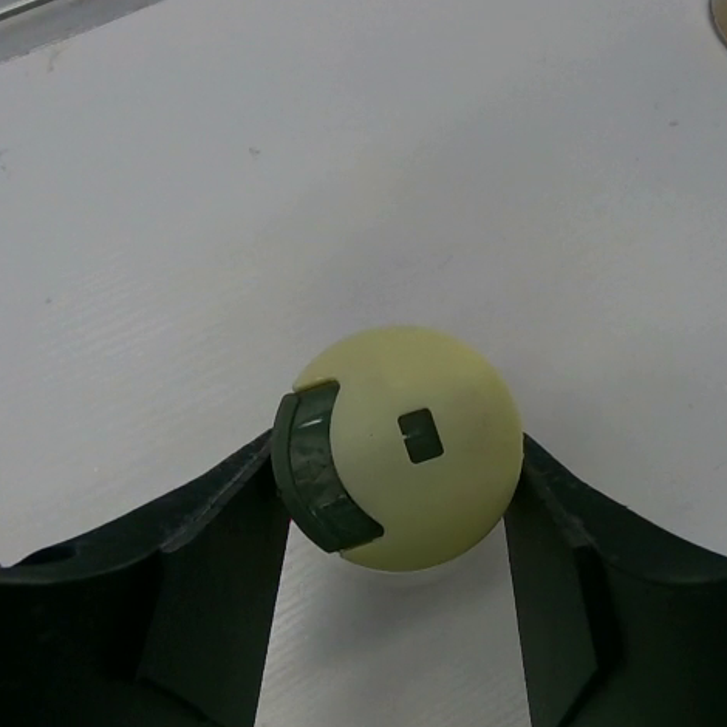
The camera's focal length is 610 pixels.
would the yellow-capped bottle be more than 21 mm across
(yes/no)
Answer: Yes
